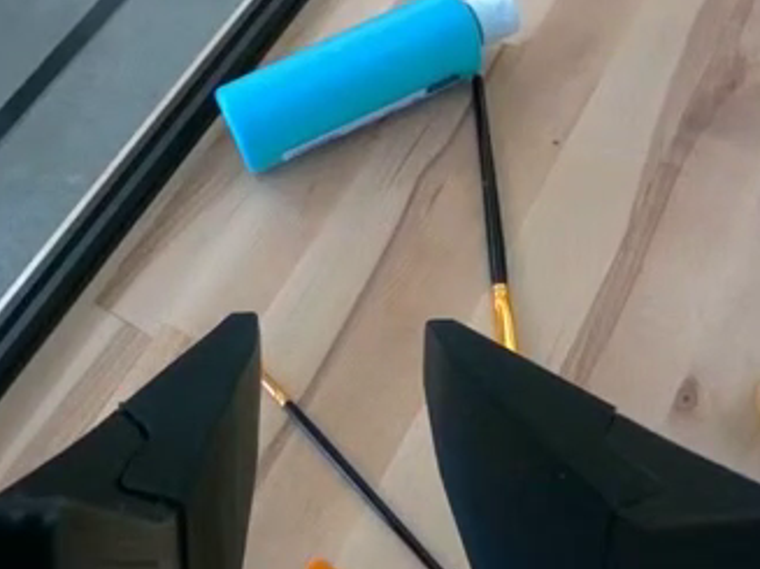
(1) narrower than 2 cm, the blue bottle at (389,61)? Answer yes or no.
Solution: no
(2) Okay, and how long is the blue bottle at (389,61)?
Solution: I'd put the blue bottle at (389,61) at 16.3 cm.
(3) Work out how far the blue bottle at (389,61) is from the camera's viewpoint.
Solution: Approximately 38.1 cm.
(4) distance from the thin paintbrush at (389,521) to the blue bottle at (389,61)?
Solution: About 21.7 cm apart.
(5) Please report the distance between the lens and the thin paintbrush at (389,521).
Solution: 30.3 cm or so.
